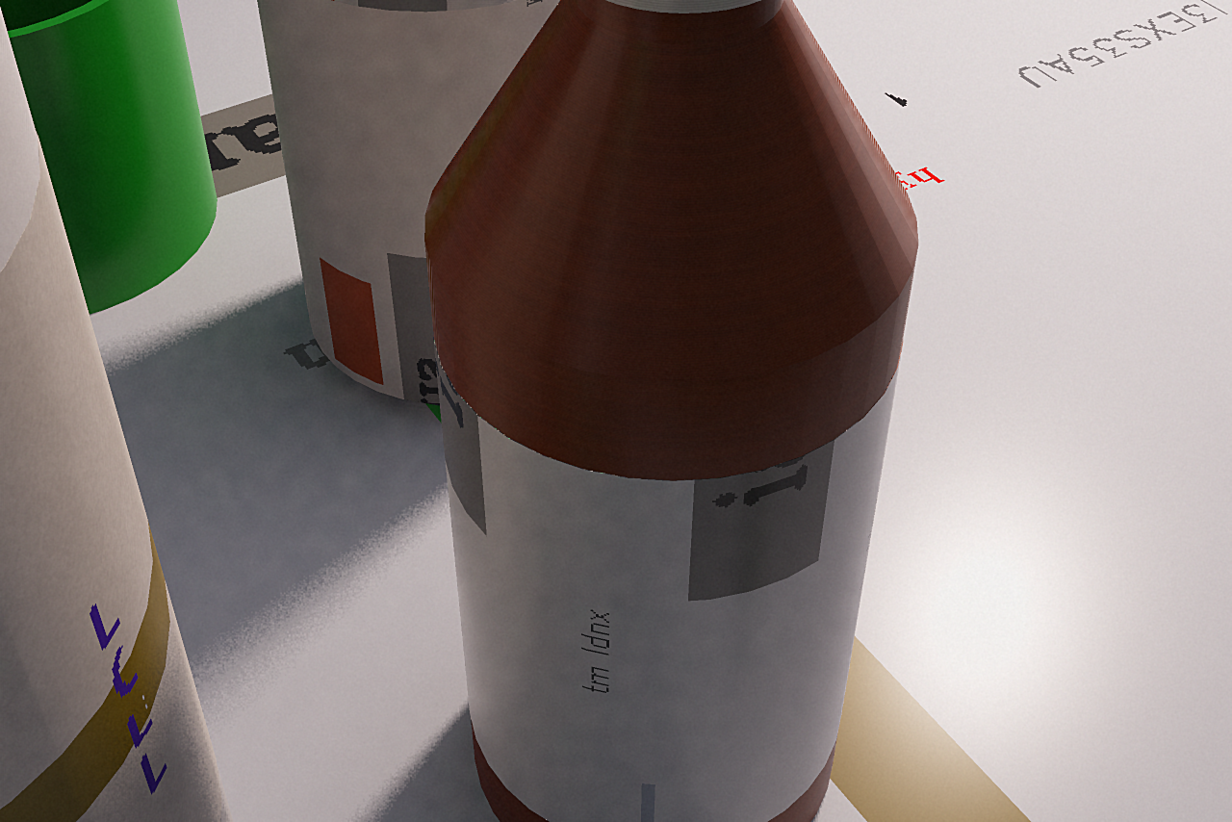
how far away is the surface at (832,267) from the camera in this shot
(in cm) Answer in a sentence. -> Along the camera's viewing axis, the surface at (832,267) is 20.0 centimeters out.
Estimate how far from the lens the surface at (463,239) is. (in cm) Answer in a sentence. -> The surface at (463,239) appears at a camera distance of 20.8 centimeters.
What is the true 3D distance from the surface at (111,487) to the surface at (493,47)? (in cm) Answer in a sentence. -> Measured in 3D, the distance from the surface at (111,487) to the surface at (493,47) is 14.1 centimeters.
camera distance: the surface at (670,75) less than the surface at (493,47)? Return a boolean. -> True
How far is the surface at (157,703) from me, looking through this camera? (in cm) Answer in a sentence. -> Seen from the camera, the surface at (157,703) lies at a depth of 20.9 centimeters.
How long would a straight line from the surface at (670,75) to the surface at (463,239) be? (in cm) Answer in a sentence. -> The distance from the surface at (670,75) to the surface at (463,239) is 3.6 centimeters.
